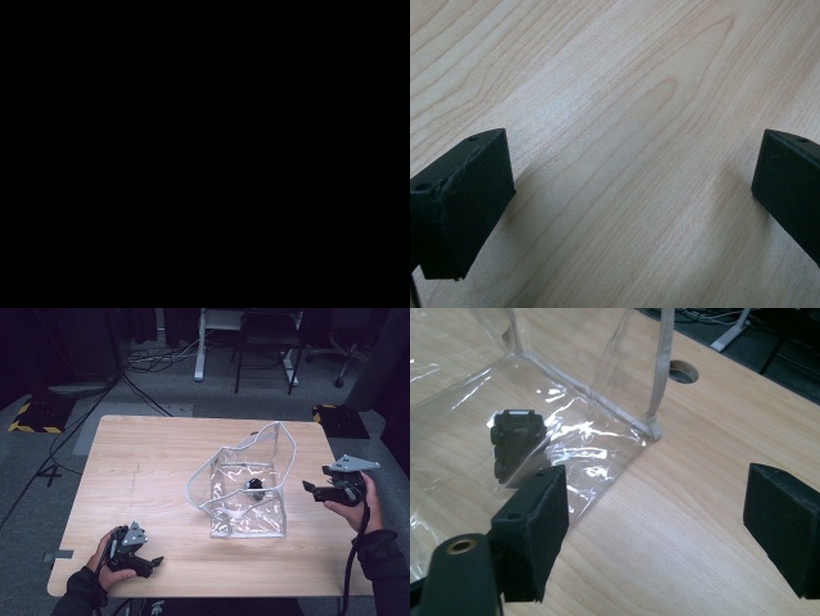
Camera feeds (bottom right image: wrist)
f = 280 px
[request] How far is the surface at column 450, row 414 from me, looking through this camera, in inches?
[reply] 11.1 in
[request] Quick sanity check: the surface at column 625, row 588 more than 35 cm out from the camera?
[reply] no
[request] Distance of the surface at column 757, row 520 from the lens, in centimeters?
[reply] 8.8 cm
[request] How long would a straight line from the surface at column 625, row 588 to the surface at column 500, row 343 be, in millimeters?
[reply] 265 mm
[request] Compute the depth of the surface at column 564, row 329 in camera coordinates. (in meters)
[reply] 0.384 m
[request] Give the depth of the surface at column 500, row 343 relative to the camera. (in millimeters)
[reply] 293 mm
